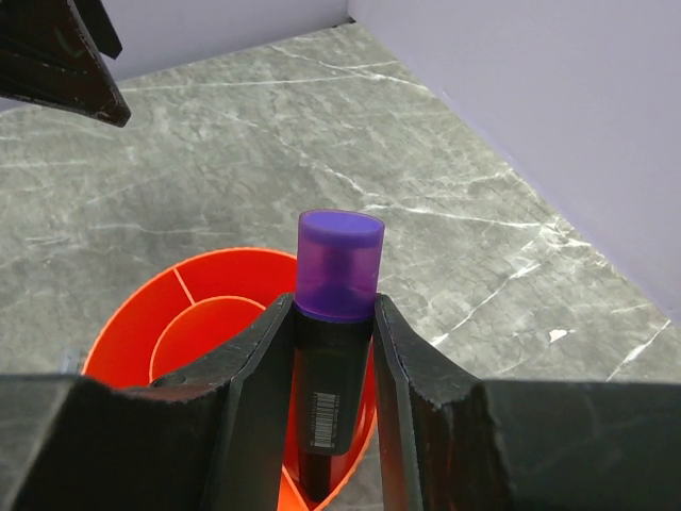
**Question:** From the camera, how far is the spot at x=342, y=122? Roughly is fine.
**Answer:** 47 cm

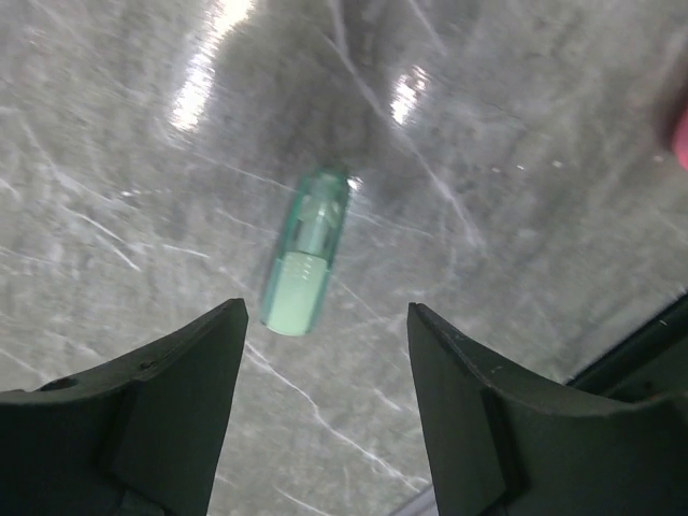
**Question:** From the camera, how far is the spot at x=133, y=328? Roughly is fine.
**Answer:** 22 cm

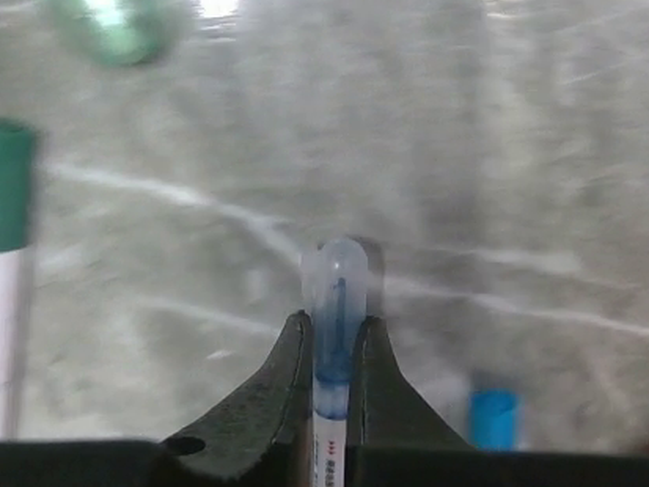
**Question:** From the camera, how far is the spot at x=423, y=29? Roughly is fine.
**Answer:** 13 cm

